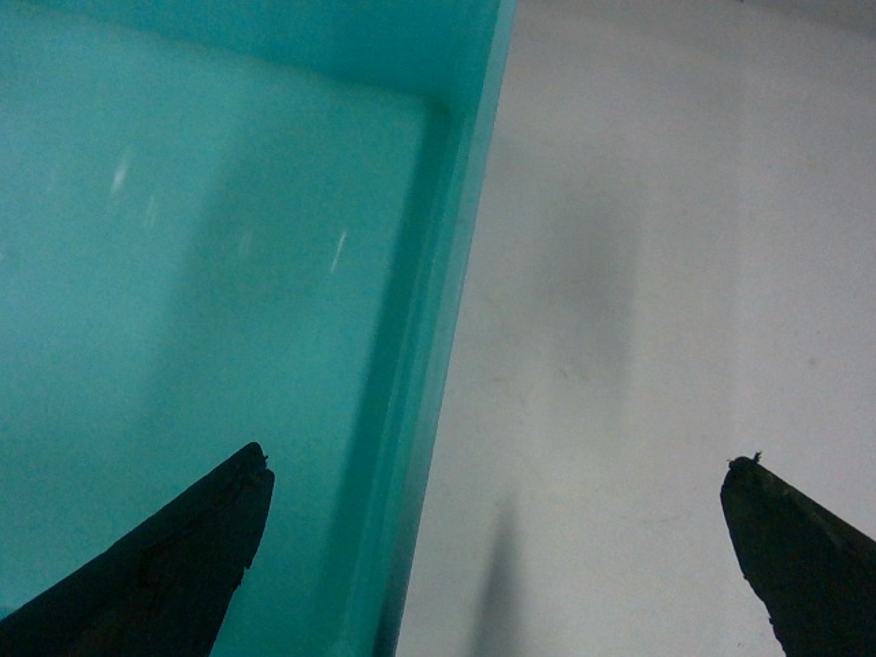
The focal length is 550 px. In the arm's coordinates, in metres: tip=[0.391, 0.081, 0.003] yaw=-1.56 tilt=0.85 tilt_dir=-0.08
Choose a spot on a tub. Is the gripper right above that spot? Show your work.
Tub: pixel (207, 247)
Where the gripper would land: (445, 492)
Offset right in the picture ≈ -0.095 m
Offset up in the picture ≈ 0.088 m
Picture right, in the arm's axes = (cos(yaw), sin(yaw)) = (cos(-1.56), sin(-1.56)) = (0.011, -1.000)
Picture up, in the arm's axes = (-sin(yaw), cos(yaw)) = (1.000, 0.011)
Move = offset right × picture right + offset up × picture up = -0.095 × (0.011, -1.000) + 0.088 × (1.000, 0.011) = (0.087, 0.096) m
Goal = tip + move = (0.391, 0.081) + (0.087, 0.096) = (0.478, 0.177) m
Length of the move = √(0.087² + 0.096²) = 0.130 m
Lined up (within 0.02 m)? 0.130 ≥ 0.02, so no
